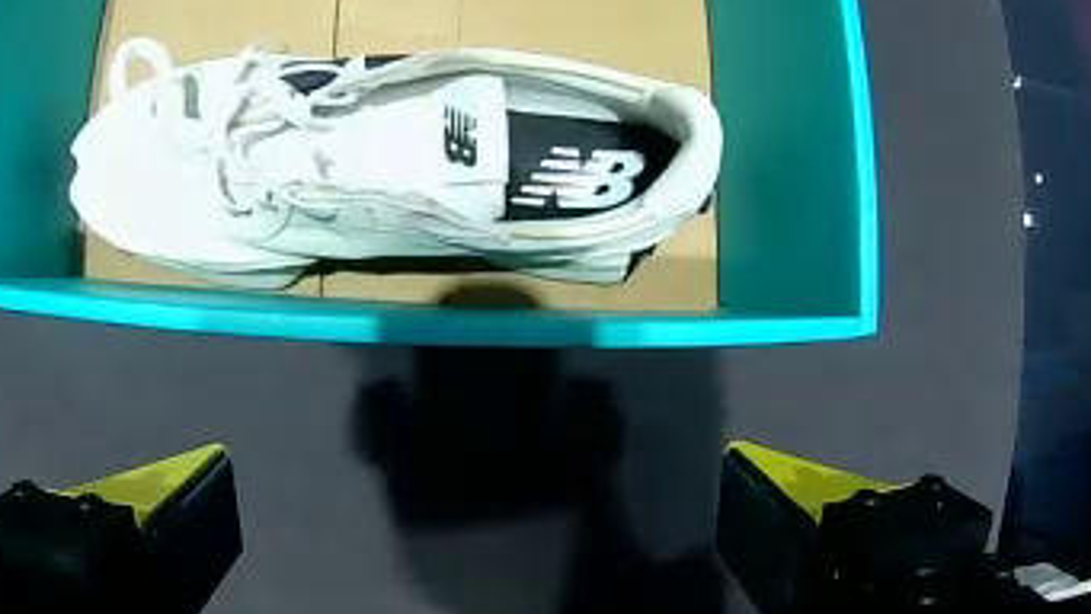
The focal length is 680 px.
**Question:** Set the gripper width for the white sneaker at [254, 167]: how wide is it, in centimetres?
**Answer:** around 7.5 centimetres

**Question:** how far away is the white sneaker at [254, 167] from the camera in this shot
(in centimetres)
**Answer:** around 25.6 centimetres

